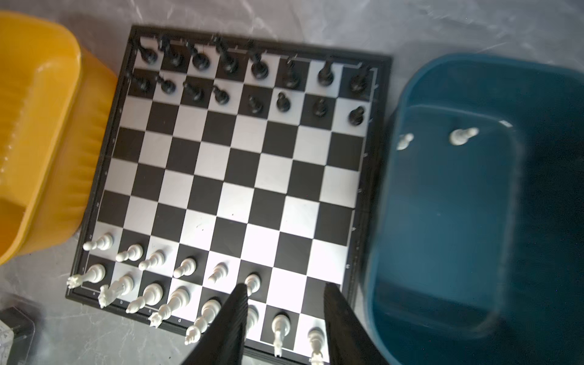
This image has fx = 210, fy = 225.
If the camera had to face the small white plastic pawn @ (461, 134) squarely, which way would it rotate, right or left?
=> Right.
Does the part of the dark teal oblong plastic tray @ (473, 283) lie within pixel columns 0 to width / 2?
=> No.
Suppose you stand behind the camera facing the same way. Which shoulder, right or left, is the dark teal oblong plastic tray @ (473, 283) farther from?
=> Left.
